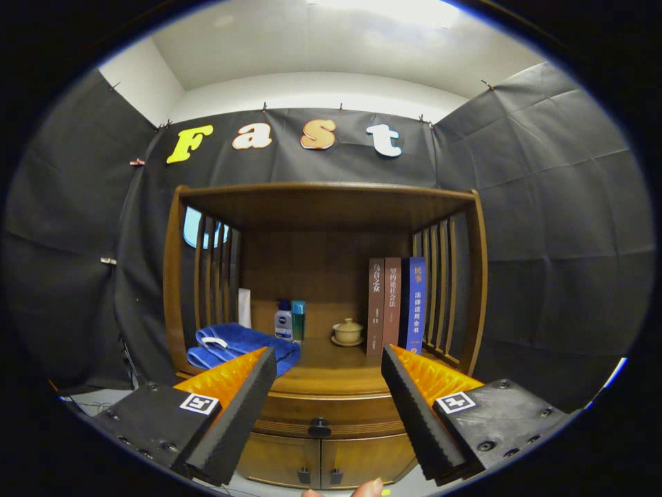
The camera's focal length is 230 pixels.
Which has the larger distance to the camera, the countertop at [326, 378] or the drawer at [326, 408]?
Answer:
The countertop.
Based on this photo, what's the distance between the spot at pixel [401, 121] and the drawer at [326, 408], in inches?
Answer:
70.1 in.
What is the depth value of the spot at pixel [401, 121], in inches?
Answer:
52.2 in.
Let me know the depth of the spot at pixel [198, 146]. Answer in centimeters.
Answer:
113.6 cm.
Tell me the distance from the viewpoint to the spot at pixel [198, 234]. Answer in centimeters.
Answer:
44.3 cm.
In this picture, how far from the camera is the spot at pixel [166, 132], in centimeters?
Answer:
113.5 cm.
